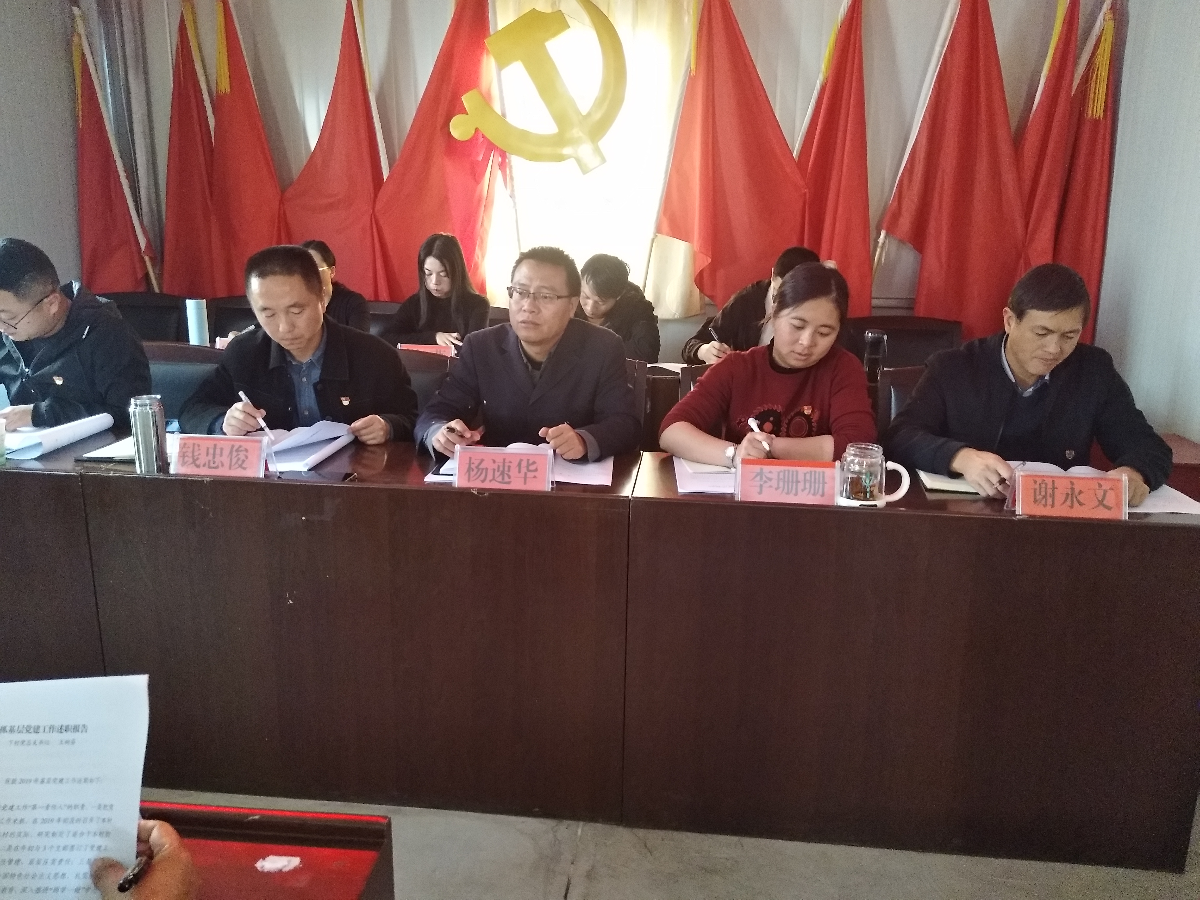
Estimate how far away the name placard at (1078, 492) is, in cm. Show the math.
Edges: (1016, 493), (1128, 497)
Real size ≈ 21.8 cm
Size in the image = sqrt((1128 - 1016)^2 + (497 - 493)^2) = 112 px
Focal length ≈ 900 px
Depth = focal length * real size / size in the image = 900 * 21.8 / 112 = 175.2 cm
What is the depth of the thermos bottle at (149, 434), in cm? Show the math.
Edges: (145, 395), (153, 474)
Real size ≈ 17.3 cm
Size in the image = sqrt((153 - 145)^2 + (474 - 395)^2) = 79 px
Depth = focal length * real size / size in the image = 900 * 17.3 / 79 = 197.1 cm
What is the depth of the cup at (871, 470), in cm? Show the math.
Edges: (836, 475), (909, 475)
Real size ≈ 14.7 cm
Size in the image = 909 - 836 = 73 px
Depth = focal length * real size / size in the image = 900 * 14.7 / 73 = 181.2 cm
